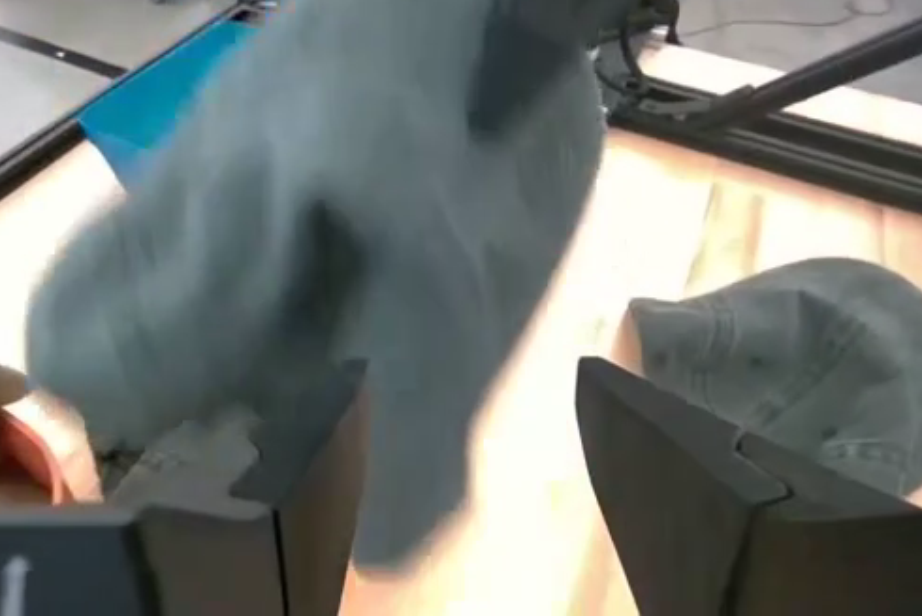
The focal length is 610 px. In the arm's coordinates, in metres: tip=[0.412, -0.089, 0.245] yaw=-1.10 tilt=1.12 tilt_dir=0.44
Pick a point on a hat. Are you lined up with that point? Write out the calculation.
Hat: at (815, 353)
Spot straight below the gripper: below the image
Offset right in the image: about 0.250 m
Offset up in the image: about 0.169 m
Image right, in the arm's axes = (cos(yaw), sin(yaw)) = (cos(-1.10), sin(-1.10)) = (0.454, -0.891)
Image up, in the arm's axes = (-sin(yaw), cos(yaw)) = (0.891, 0.454)
Move = offset right * image right + offset up * image up = 0.250 * (0.454, -0.891) + 0.169 * (0.891, 0.454) = (0.264, -0.146) m
New position = tip + move = (0.412, -0.089) + (0.264, -0.146) = (0.676, -0.235) m
Distance to move = sqrt(0.264^2 + (-0.146)^2) = 0.302 m
Lined up (within 0.02 m)? 0.302 >= 0.02, so no
